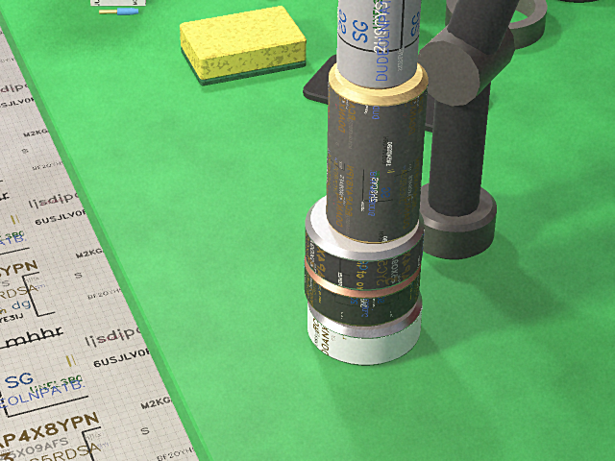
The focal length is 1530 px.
camera to the can at column 375, row 157 distance pls
Use cm. -> I'd estimate 101.3 cm.
Need depth of point column 316, row 135 from the camera. Use cm. -> It's roughly 135.3 cm from the lens.
what's the real distance the can at column 375, row 157 to the sponge at column 242, row 45
Use cm. -> Best guess: 43.2 cm.
whether point column 207, row 389 is farther from the viewer than the plug at column 120, row 12 -> no
Between point column 316, row 135 and the plug at column 120, row 12, what's the distance, in cm? -> roughly 28.3 cm
